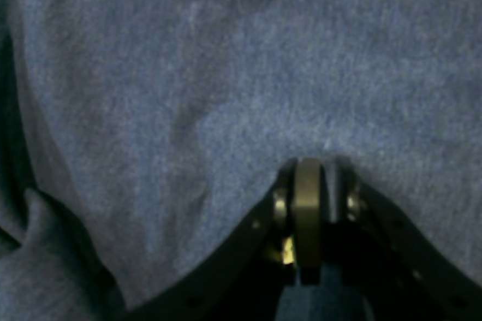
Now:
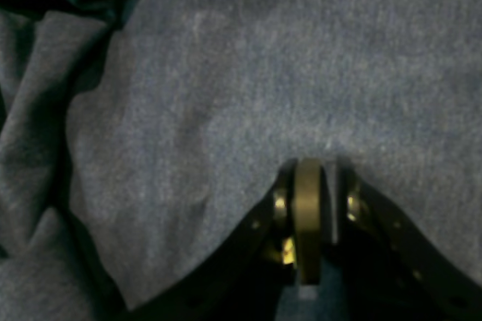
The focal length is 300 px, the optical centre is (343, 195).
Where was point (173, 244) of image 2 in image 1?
[169, 239]
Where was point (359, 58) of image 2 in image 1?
[360, 59]
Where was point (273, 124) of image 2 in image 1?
[271, 123]
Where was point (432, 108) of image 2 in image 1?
[432, 115]
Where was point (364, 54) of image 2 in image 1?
[366, 55]
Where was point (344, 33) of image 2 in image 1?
[346, 32]
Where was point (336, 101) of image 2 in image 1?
[336, 102]
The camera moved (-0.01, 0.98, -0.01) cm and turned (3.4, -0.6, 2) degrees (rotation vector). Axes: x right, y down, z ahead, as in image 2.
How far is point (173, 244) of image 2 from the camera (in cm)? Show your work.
Same point in image 1: (169, 239)
Lens distortion: small
Corrected for the turn = (169, 239) rotated by (-3.4, 0.6, -2) degrees = (173, 263)
Shift in y = 263 - 244 = 19 px
Pixels from centre = 263 - 195 = 68 px
Depth = (focal length × move down - pixels from centre × move ahead) / shift = (300 × 0.98 - 68 × (-0.01)) / 19 = (294 - (-0.68)) / 19 = 294.68 / 19 = 15.5 cm
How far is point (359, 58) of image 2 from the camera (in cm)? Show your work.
Same point in image 1: (360, 59)
Lens distortion: small
Corrected for the turn = (360, 59) rotated by (-3.4, 0.6, -2) degrees = (358, 79)
Shift in y = 79 - 58 = 21 px
Pixels from centre = 79 - 195 = -116 px
Depth = (focal length × move down - pixels from centre × move ahead) / shift = (300 × 0.98 - (-116) × (-0.01)) / 21 = (294 - 1.16) / 21 = 292.84 / 21 = 13.9 cm
